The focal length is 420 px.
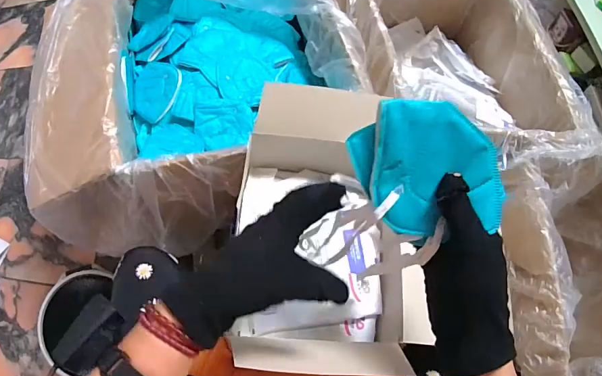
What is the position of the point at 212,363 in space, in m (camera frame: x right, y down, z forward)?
(-0.108, 0.220, 0.482)

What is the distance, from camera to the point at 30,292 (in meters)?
0.946

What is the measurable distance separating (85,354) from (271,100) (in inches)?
14.92

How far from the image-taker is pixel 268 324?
0.477 m

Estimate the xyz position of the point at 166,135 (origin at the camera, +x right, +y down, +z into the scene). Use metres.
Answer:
(-0.236, -0.097, 0.712)

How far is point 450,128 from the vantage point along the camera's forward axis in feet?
1.009

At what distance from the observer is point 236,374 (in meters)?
0.482

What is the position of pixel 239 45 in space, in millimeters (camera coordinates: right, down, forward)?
(-113, -283, 785)

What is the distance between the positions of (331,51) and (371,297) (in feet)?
1.443

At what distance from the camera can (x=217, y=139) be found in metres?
0.716

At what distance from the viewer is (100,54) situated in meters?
0.641

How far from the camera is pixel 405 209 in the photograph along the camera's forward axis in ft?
1.058

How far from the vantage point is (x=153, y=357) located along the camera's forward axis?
0.923ft

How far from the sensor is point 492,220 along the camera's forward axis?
0.317 m
